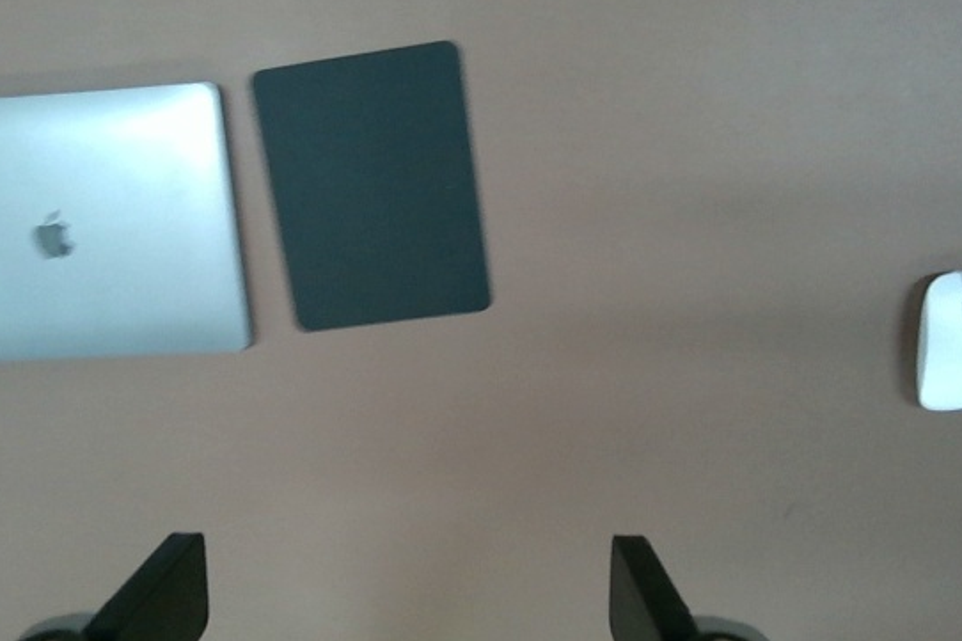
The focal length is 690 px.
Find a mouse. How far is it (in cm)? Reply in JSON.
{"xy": [961, 361], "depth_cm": 52.8}
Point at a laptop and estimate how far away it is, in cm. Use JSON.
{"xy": [61, 224], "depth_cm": 55.1}
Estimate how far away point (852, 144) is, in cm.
51.5
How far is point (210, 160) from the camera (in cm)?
53.2
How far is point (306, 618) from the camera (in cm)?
63.9
